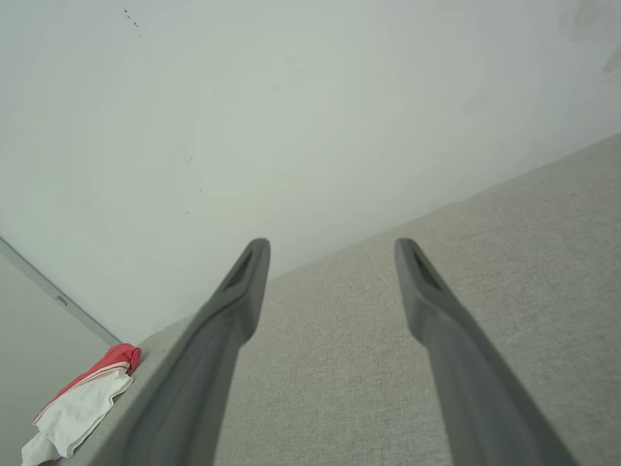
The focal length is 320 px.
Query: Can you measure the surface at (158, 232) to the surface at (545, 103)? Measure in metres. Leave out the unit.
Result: 0.858
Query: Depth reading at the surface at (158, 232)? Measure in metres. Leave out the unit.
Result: 0.809
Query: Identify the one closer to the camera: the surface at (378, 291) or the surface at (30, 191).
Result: surface at (378, 291)
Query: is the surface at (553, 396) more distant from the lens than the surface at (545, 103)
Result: no
